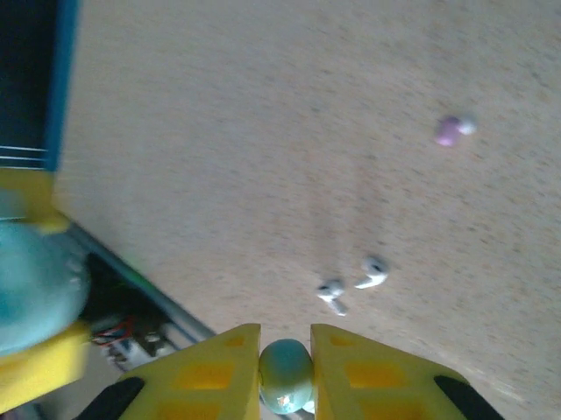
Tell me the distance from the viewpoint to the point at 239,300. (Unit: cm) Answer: Around 38.9 centimetres.
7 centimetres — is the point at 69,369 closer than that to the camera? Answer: Nope.
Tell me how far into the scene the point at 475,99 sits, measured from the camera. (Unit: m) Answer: It's 0.251 metres away.
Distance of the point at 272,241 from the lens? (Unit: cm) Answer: Approximately 35.9 centimetres.
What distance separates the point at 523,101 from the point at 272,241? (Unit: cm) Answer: It comes to 24.1 centimetres.
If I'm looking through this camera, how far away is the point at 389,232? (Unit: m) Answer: It's about 0.292 metres away.
